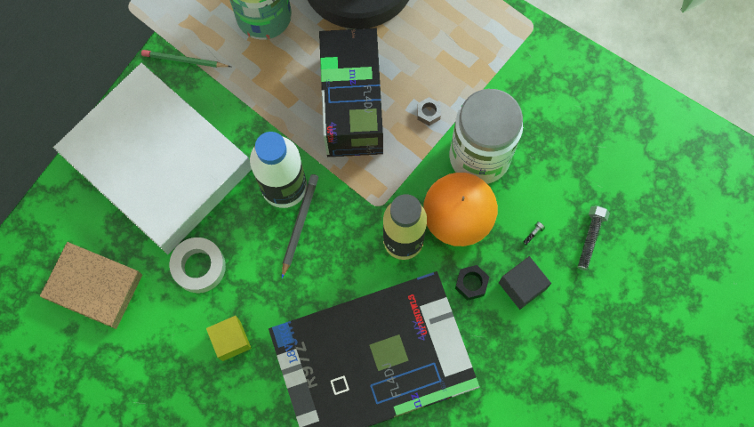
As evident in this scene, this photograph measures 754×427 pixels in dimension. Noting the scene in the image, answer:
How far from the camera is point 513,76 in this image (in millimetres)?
1125

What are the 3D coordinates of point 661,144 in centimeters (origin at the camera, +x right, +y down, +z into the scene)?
(31.8, -7.7, 110.2)

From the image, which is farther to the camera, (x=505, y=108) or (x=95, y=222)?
(x=95, y=222)

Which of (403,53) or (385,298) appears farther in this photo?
(403,53)

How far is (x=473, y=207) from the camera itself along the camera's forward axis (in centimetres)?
101.1

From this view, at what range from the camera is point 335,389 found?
3.343 ft

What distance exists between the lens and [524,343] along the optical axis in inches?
41.13

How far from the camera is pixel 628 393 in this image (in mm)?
1030

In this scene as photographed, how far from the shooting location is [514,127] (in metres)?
0.978

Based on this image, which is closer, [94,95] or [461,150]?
[461,150]

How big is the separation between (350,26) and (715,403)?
0.574 m

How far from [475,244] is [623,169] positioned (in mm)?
188

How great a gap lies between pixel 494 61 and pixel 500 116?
0.167m

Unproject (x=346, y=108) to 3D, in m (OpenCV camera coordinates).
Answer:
(-0.032, -0.111, 1.040)

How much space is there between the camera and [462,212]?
3.312 feet

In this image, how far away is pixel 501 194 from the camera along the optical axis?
1088mm

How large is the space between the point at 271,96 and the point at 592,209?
38.1 centimetres

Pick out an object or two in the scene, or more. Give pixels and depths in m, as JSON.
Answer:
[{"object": "box", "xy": [92, 285], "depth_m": 1.043}]
